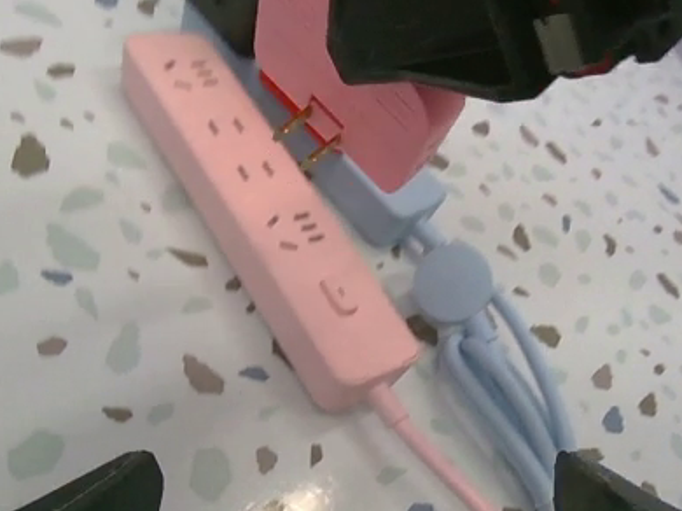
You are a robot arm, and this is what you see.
Operator: Give the horizontal offset in the image from the fingertips to the pink plug at column 387, row 126. I need it in m.
Robot: Roughly 0.007 meters to the right.
Operator: Quick check: fingertips to the pink power strip at column 336, row 324, along the approach axis, how far, in m?
Robot: Around 0.110 meters to go.
Operator: Give the along-axis distance from the fingertip plane to the pink plug at column 387, row 126. I need it in m.
Robot: The pink plug at column 387, row 126 is 0.094 meters ahead.
